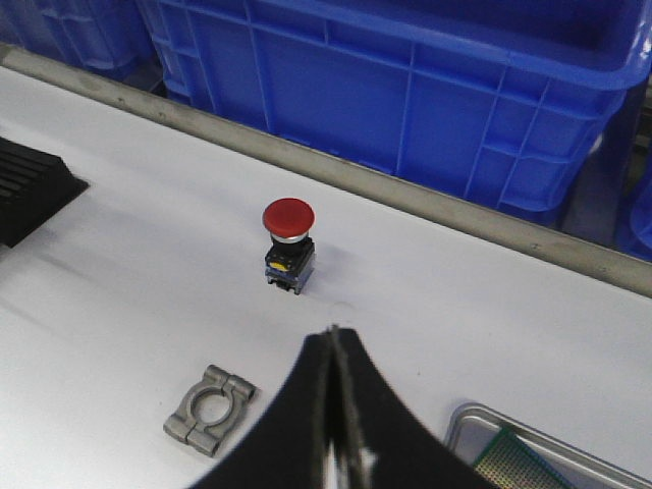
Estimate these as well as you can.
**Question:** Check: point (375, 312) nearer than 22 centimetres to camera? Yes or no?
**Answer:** no

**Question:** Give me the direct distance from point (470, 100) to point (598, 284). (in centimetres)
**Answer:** about 19.7 centimetres

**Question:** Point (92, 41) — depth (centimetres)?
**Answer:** about 53.4 centimetres

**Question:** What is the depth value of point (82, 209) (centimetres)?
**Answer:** about 47.6 centimetres

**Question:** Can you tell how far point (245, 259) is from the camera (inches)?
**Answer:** about 17.3 inches

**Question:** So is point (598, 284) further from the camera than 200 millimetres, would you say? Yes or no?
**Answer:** yes

